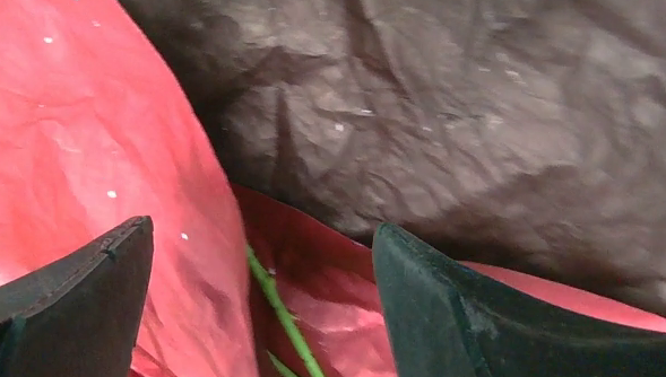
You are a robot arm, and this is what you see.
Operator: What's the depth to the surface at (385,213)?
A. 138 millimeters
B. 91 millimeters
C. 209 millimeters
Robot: C
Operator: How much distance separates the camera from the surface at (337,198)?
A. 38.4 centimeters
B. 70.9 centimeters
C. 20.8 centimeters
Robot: C
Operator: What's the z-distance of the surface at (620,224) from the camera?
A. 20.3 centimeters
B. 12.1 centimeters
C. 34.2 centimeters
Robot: A
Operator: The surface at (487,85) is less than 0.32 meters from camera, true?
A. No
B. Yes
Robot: B
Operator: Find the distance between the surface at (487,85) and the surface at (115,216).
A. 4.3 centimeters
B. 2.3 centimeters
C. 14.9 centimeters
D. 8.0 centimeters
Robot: C
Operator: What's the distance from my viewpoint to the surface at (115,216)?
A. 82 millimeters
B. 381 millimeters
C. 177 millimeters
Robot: C
